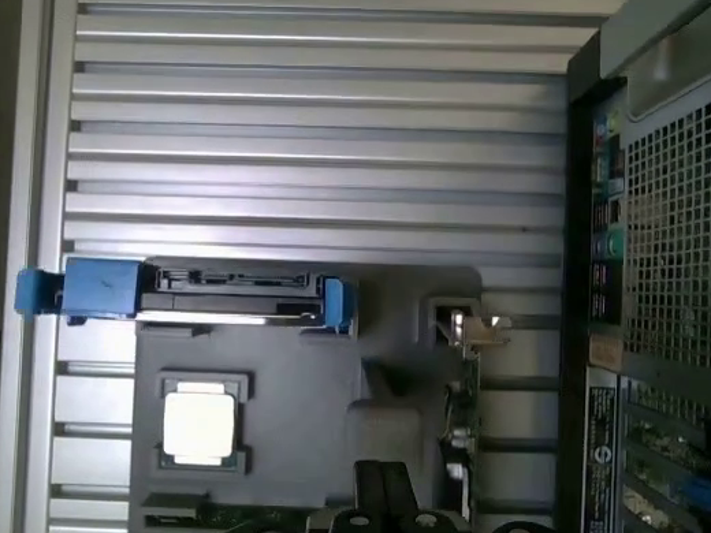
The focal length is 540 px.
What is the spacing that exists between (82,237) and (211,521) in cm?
19.5

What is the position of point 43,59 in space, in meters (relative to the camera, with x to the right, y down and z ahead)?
(-0.209, -0.139, 0.351)

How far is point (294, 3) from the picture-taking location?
0.35 meters

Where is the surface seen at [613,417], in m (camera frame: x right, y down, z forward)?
(0.153, 0.090, 0.321)

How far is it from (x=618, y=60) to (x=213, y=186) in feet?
0.79

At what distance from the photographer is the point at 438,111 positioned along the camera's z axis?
35.1 centimetres

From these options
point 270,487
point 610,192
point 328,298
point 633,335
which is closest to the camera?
point 328,298

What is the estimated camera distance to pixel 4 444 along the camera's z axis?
331mm

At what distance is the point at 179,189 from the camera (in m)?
0.35

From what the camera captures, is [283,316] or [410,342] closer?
[283,316]

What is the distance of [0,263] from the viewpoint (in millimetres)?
1121

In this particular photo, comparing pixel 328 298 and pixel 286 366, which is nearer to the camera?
pixel 328 298

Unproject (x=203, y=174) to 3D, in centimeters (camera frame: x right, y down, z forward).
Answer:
(-9.9, -6.0, 34.6)

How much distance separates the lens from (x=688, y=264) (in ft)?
0.77

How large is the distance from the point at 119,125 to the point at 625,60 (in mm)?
301

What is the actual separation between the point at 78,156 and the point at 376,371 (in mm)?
239

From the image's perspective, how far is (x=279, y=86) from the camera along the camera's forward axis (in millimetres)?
351

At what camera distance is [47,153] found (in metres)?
0.34

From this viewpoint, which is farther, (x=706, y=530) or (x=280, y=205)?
(x=280, y=205)

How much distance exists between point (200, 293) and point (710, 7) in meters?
0.24

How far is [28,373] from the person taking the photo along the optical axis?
13.36 inches

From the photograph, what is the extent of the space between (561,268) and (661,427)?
0.361 ft

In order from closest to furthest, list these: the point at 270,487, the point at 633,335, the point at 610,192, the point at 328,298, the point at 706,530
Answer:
1. the point at 328,298
2. the point at 706,530
3. the point at 633,335
4. the point at 610,192
5. the point at 270,487
